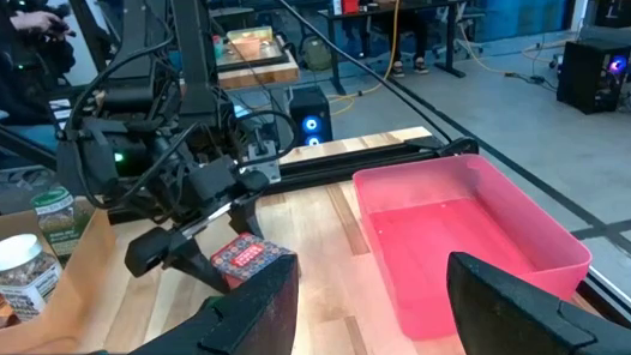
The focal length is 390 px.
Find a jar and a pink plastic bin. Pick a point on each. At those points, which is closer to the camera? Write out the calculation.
Jar: at (26, 269), depth ≈ 38.6 cm
Pink plastic bin: at (443, 205), depth ≈ 60.3 cm
Compare the depths: 38.6 < 60.3
Closer: jar
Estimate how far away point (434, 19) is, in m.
4.114
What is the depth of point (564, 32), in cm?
439.5
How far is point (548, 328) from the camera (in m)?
0.068
